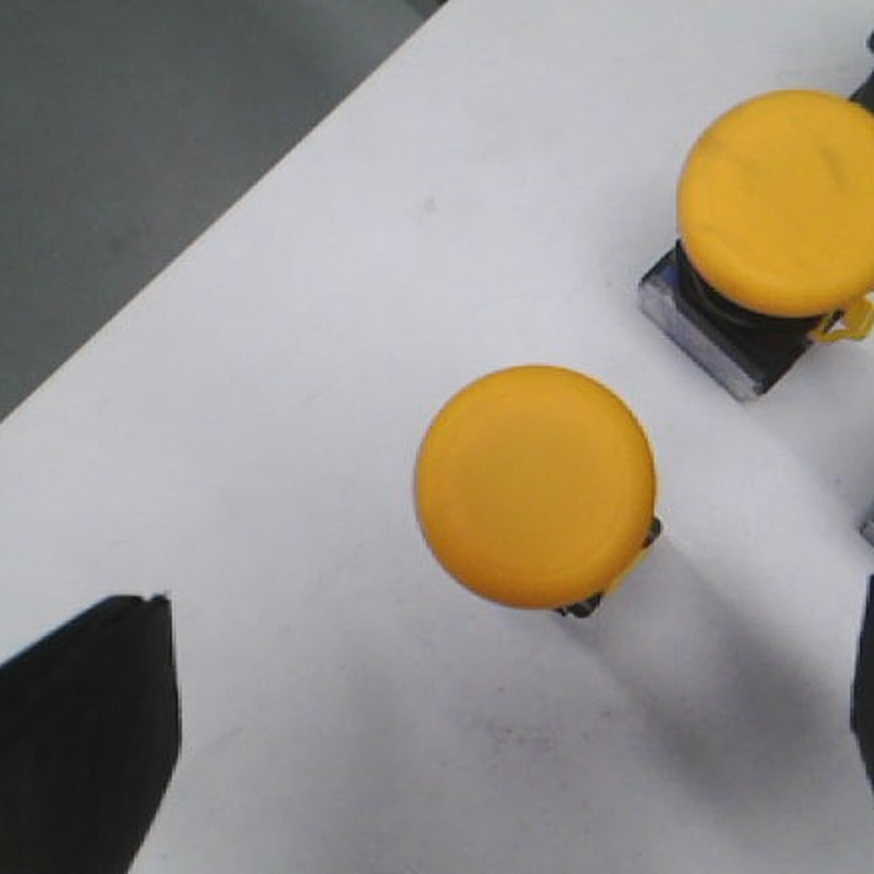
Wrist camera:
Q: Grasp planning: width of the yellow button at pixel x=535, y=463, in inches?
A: 1.5 inches
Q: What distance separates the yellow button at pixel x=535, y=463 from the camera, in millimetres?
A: 151 millimetres
